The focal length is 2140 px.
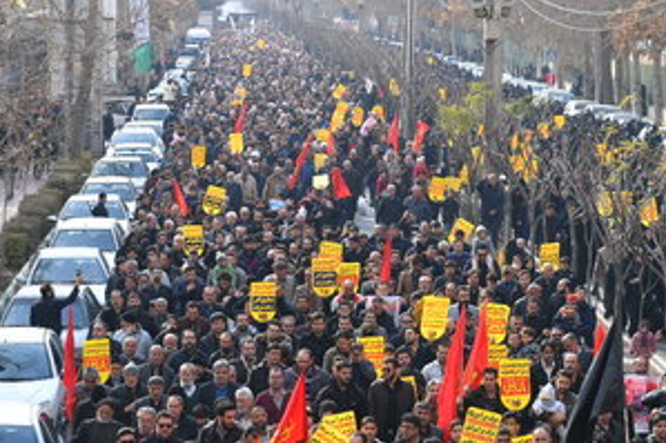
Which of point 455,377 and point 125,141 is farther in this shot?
point 125,141

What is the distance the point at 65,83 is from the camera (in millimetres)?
42440

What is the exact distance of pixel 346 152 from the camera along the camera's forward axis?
37.6 m

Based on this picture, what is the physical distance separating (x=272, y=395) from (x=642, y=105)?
57.2m

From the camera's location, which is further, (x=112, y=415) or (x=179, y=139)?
(x=179, y=139)

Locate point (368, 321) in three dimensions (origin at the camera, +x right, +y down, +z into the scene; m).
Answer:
(0.30, 0.85, 18.16)

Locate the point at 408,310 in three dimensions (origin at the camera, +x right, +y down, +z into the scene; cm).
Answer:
(73, 85, 2051)

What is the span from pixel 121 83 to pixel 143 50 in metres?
6.03

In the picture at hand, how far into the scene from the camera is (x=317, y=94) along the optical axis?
5940 centimetres

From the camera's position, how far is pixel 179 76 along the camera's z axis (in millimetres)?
74634

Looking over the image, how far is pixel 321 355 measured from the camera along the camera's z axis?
18117 millimetres

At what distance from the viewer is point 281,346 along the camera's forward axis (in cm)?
1681

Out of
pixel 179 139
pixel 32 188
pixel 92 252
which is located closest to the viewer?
pixel 92 252

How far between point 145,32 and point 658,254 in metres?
42.1

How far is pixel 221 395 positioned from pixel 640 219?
9.95 m

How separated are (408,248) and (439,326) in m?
6.20

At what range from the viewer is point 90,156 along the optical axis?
44.8m

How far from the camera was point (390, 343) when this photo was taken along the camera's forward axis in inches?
709

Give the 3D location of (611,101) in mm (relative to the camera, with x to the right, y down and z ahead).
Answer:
(9709, -4195, 74429)

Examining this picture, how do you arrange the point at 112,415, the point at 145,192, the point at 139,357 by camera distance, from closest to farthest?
the point at 112,415 < the point at 139,357 < the point at 145,192

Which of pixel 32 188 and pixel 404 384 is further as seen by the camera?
pixel 32 188

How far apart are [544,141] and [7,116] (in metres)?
15.0

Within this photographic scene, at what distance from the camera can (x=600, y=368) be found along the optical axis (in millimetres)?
14671
